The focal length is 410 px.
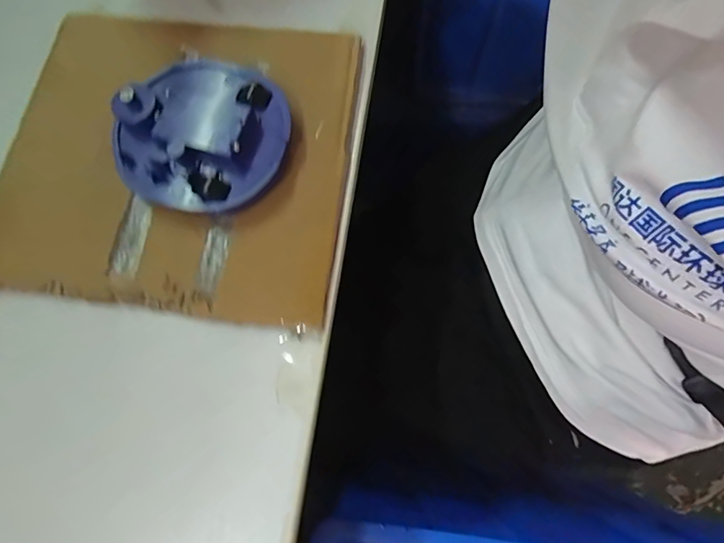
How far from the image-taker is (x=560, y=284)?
286mm

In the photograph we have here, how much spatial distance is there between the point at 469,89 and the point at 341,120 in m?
0.50

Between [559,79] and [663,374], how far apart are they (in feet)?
0.64

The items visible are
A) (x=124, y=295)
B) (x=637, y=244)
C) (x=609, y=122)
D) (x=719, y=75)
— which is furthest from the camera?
(x=124, y=295)

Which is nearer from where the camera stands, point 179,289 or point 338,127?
point 179,289

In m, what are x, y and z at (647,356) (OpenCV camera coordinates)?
(0.182, 0.054, 0.264)

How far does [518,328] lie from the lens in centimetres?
32.1

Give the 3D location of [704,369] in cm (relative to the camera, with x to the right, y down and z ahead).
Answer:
(20.6, 5.9, 24.9)

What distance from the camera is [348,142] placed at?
281 mm

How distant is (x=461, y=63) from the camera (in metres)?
0.66

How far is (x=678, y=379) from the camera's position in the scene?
265 millimetres

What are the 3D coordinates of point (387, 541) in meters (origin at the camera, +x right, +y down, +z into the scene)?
(0.021, 0.222, 0.340)

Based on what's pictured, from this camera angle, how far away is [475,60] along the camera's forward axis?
2.106 feet

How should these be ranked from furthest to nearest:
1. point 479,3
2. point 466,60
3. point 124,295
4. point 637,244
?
point 466,60 > point 479,3 > point 124,295 > point 637,244

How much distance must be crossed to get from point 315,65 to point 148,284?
0.19m

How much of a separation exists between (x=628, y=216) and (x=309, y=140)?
7.55 inches

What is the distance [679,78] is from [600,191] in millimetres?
55

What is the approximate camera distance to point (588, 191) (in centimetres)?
21.6

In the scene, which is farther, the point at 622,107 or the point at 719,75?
the point at 622,107

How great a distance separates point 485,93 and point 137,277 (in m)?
0.64

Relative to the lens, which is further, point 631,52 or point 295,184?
point 295,184

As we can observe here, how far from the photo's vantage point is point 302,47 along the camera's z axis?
11.76 inches

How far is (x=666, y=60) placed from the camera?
176mm
